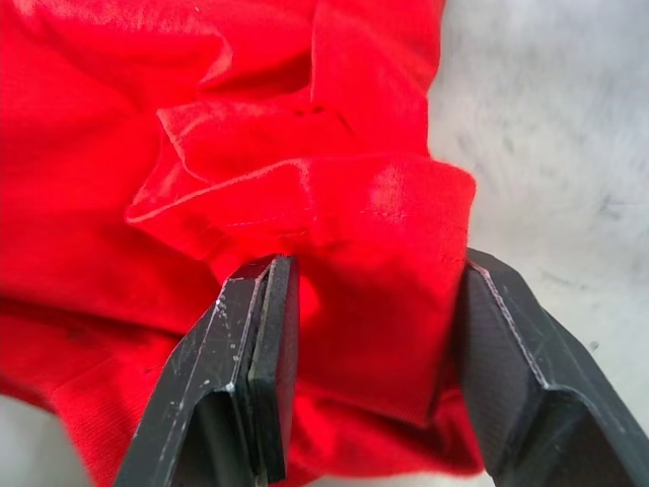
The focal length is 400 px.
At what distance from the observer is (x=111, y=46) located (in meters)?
0.111

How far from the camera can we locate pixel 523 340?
63 millimetres

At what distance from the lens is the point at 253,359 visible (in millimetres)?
62

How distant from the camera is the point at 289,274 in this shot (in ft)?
0.263

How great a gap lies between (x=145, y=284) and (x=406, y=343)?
66mm

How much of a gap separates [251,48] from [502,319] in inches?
3.78

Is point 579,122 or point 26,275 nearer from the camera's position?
point 26,275

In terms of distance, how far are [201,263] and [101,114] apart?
5.2 cm

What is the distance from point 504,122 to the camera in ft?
0.477

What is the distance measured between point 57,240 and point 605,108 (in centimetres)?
19.0

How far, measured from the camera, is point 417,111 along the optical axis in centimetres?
10.3

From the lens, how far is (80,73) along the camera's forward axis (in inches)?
4.43

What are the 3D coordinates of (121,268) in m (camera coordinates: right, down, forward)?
(-0.052, 0.006, 0.101)

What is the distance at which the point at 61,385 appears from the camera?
91 mm

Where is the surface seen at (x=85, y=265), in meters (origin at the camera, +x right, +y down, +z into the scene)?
(-0.060, 0.006, 0.098)

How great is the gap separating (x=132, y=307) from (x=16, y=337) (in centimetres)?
2.7

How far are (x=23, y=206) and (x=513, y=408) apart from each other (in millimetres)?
116

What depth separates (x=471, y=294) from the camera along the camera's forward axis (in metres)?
0.077

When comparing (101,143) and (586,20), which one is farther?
(586,20)

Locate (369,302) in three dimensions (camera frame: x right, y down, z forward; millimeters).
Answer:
(9, 13, 85)
